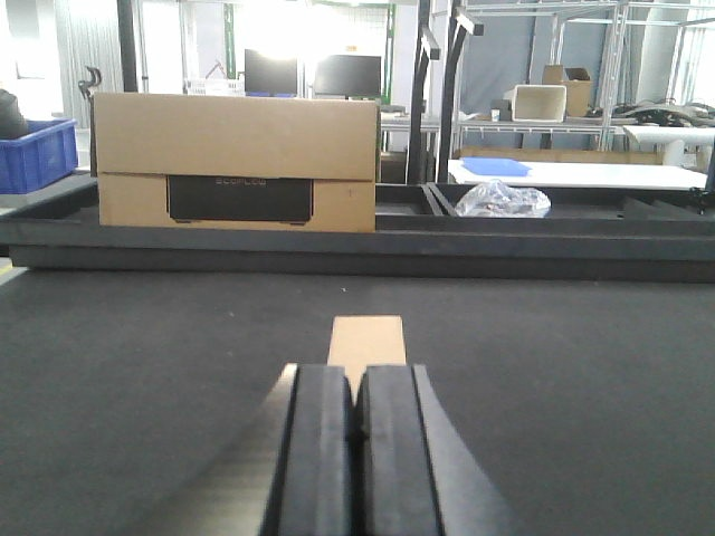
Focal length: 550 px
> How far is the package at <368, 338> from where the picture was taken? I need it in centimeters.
42.0 centimeters
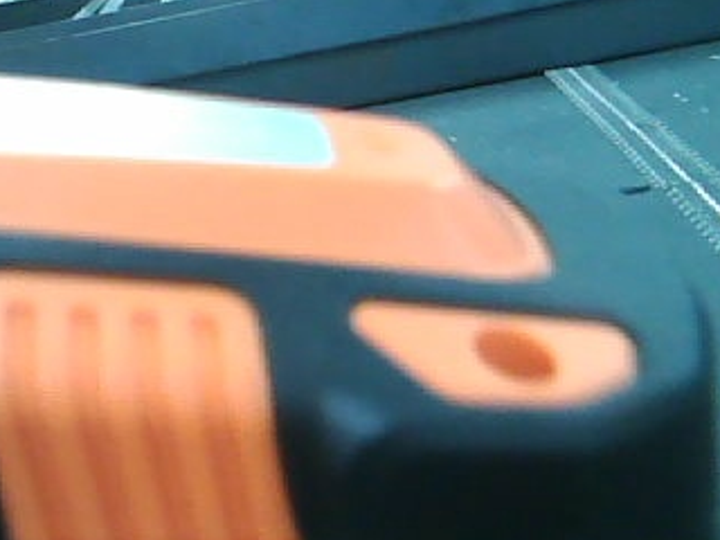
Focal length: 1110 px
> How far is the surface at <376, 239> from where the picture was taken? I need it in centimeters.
7.8 centimeters
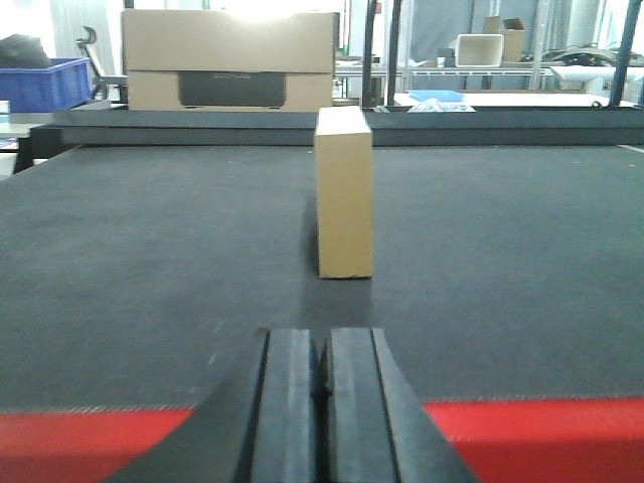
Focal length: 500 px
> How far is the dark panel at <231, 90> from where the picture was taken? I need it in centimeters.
110.2 centimeters
